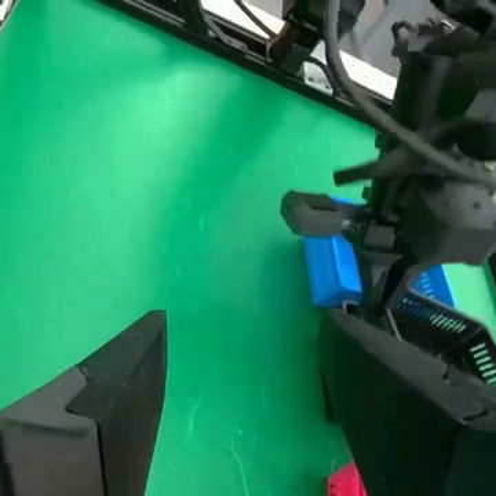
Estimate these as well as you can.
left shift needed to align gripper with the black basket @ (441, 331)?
no

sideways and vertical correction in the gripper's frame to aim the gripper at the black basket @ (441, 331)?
right by 228 millimeters, then down by 172 millimeters

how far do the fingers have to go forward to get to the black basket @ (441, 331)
about 289 millimeters

